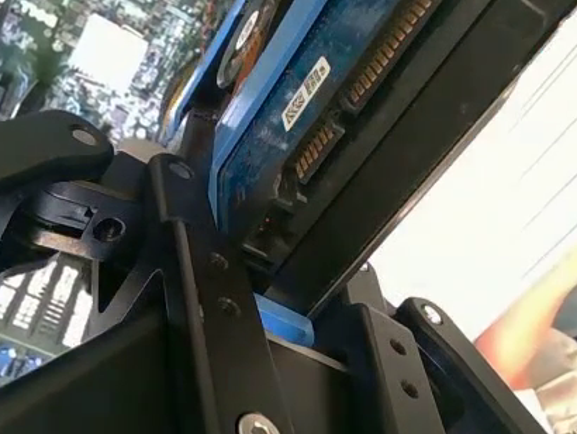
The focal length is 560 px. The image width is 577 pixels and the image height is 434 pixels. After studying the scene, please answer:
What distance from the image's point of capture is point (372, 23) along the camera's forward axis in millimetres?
101

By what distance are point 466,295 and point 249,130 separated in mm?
518

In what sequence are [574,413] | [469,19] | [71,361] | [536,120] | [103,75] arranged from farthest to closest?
[574,413] → [536,120] → [103,75] → [469,19] → [71,361]

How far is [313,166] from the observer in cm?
10.7

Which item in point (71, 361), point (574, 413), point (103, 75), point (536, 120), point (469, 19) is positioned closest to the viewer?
point (71, 361)

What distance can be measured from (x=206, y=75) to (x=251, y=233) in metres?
0.086

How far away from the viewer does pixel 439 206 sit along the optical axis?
1.737 feet

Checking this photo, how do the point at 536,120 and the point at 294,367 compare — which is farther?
the point at 536,120

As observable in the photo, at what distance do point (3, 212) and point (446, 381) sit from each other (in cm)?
8.8

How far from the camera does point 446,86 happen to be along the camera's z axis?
0.094 metres

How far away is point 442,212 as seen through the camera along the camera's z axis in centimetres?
53.3

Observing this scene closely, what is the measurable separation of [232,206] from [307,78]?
0.103ft

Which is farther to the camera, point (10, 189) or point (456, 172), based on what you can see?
point (456, 172)

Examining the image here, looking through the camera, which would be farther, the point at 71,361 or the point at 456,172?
the point at 456,172

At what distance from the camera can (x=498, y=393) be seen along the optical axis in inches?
4.24

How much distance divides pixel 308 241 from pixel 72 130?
0.168 feet

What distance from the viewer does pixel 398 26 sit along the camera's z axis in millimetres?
96

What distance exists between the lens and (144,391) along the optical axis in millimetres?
72

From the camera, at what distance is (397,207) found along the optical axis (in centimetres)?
10.4

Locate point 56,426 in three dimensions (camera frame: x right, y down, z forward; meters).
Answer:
(-0.026, 0.024, 0.061)

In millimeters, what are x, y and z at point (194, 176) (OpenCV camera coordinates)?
(-20, -9, 118)

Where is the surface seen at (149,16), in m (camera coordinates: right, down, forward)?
(-0.101, -0.147, 0.393)

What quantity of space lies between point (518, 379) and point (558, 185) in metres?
0.492
